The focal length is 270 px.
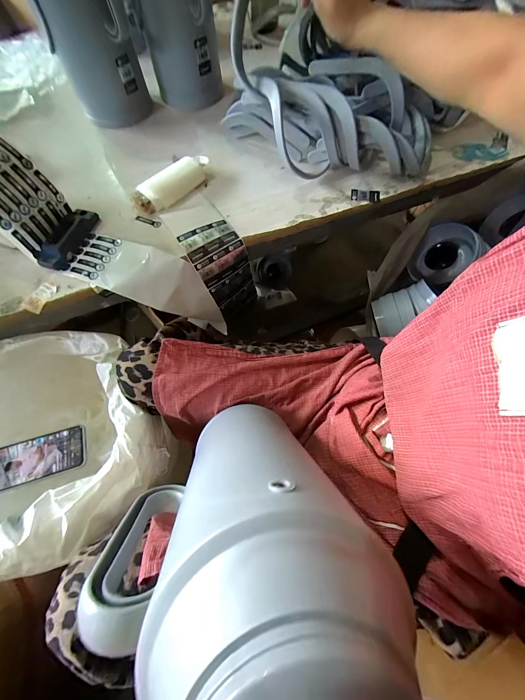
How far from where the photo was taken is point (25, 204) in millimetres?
422

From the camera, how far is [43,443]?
465 millimetres

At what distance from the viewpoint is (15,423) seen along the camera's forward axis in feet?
1.568

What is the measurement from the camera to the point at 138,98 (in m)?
0.606

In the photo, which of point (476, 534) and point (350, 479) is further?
point (350, 479)

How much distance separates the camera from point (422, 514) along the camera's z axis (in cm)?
27.5

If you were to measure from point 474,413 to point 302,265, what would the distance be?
1.028 m

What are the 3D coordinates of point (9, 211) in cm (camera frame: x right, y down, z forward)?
(-38.6, -21.2, 40.8)

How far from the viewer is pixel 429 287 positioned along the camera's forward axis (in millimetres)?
586

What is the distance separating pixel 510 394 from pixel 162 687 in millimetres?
238

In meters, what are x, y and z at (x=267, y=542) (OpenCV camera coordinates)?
(0.002, 0.099, 0.137)

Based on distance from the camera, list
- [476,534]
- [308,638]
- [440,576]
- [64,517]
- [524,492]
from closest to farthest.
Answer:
[308,638]
[524,492]
[476,534]
[440,576]
[64,517]

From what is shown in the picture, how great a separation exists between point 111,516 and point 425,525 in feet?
1.371

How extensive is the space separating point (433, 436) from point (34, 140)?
2.990 ft

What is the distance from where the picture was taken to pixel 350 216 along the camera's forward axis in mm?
512

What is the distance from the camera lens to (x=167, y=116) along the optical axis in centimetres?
62.5

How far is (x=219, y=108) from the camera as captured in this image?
64.9 cm

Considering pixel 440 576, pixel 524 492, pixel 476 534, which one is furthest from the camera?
pixel 440 576

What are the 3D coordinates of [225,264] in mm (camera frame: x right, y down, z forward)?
(-69, -158, 495)

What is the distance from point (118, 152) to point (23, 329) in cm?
39.9

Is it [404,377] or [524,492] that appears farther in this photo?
[404,377]

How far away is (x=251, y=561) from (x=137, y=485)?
1.167 ft

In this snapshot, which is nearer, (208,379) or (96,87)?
(208,379)
